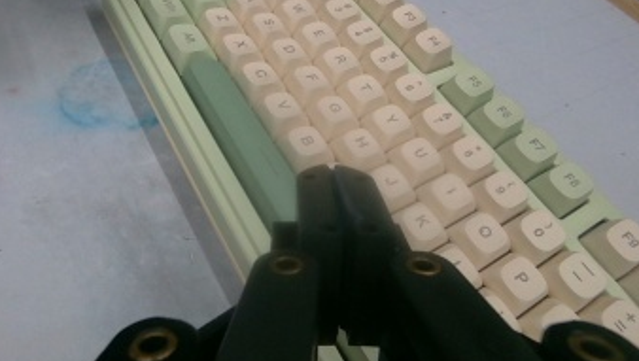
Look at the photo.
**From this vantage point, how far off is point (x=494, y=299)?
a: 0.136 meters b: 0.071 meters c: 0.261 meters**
a

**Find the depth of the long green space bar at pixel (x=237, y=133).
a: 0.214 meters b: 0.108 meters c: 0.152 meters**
c

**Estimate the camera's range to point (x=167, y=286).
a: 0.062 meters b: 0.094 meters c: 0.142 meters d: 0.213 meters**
c

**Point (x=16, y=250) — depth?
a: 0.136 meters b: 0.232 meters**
a

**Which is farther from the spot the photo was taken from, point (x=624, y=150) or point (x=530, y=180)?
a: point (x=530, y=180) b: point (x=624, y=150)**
b

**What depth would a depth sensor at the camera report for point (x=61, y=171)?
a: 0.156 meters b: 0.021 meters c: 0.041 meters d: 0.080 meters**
a

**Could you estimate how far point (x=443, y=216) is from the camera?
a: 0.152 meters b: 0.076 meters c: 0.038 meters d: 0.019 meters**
a

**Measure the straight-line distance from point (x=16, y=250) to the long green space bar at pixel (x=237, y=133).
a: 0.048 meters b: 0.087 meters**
b

